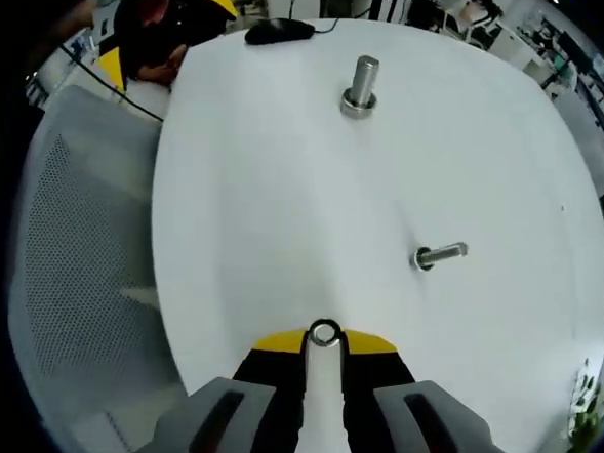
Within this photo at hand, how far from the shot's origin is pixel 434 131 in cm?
19.5

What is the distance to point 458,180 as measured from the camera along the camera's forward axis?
17.8 cm

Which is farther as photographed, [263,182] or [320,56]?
[320,56]

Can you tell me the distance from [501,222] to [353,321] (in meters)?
0.197

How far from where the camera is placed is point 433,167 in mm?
183

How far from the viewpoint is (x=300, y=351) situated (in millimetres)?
81

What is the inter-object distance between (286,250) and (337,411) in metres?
0.144

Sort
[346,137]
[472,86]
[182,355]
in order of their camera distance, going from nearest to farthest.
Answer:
[182,355] < [346,137] < [472,86]

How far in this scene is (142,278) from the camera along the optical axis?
6.65 inches

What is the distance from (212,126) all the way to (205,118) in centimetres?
2.1

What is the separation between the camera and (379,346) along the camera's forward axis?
79 millimetres

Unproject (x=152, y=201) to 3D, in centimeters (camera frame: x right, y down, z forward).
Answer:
(-15.7, -2.8, 18.8)

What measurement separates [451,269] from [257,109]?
0.819 feet

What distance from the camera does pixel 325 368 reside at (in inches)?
5.57

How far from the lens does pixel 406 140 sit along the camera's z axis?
192mm

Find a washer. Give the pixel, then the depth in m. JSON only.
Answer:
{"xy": [325, 332], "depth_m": 0.125}

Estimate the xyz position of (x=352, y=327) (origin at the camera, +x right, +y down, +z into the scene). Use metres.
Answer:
(0.038, 0.076, 0.149)

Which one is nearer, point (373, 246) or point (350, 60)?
point (373, 246)
